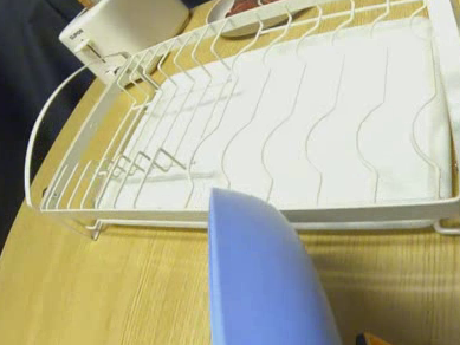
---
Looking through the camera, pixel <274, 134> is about 13.2 in away.
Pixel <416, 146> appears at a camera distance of 9.4 in.
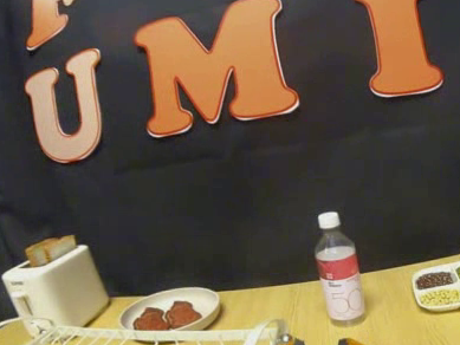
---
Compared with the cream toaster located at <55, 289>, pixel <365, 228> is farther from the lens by 4.4 in.
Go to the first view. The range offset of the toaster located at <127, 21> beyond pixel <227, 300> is 17.3 in.
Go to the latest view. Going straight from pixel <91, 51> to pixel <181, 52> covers 10.1 in.
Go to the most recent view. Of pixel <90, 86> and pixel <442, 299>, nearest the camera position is pixel <442, 299>.
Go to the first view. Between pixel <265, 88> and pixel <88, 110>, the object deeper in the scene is pixel <88, 110>.
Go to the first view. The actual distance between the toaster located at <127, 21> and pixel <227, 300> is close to 21.7 in.
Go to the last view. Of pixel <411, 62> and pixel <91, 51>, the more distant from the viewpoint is pixel <91, 51>.
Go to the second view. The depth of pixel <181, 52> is 31.8 in.
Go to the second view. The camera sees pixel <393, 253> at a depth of 28.6 in.
